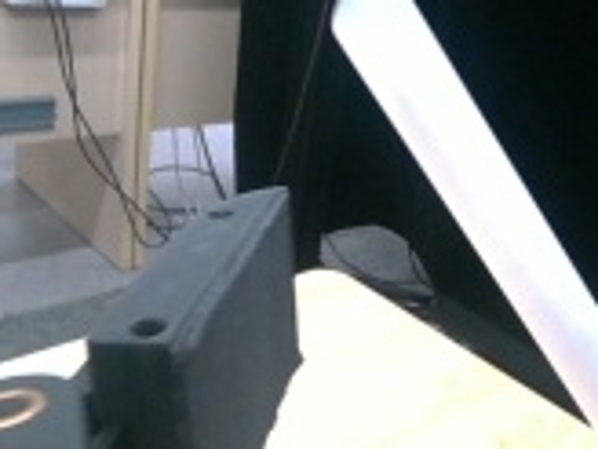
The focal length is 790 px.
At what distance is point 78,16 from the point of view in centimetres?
157.2

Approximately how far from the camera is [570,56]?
1273mm

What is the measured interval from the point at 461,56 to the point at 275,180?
17.61 inches

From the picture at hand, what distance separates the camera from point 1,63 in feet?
5.032

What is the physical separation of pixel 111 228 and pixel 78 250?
11.6 centimetres

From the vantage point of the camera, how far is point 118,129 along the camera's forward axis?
1.719 meters

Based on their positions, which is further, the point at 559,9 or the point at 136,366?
the point at 559,9

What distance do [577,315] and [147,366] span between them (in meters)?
0.073

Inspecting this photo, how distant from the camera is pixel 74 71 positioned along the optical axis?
5.281 ft

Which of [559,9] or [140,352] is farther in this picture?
[559,9]

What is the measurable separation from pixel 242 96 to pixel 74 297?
1.840 feet

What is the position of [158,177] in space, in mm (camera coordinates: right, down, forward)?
(-328, -118, 2029)

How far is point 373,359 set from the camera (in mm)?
577

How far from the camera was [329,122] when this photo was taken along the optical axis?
1.546 metres

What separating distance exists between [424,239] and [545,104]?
0.423 m

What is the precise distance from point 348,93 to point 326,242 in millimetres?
322

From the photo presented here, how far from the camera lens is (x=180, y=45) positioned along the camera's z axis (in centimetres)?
172.4

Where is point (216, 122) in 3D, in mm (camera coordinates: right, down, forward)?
(-176, -234, 1864)

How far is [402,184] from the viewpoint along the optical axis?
1662 mm

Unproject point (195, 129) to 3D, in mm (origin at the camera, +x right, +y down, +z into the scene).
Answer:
(-233, -226, 1944)
